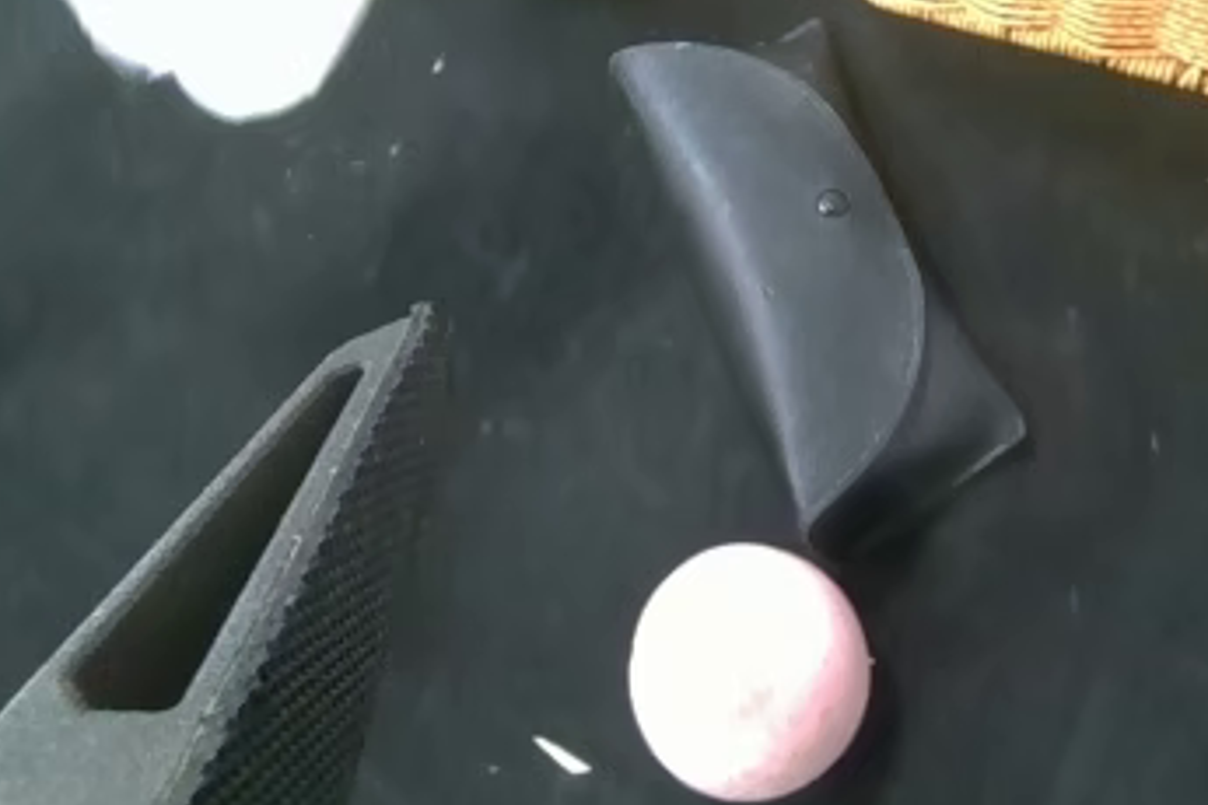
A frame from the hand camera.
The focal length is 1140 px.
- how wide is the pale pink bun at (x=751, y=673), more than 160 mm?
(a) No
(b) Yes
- a
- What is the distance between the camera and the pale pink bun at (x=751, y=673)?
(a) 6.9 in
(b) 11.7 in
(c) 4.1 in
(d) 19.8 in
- b
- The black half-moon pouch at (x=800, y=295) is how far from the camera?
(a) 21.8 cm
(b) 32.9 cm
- b
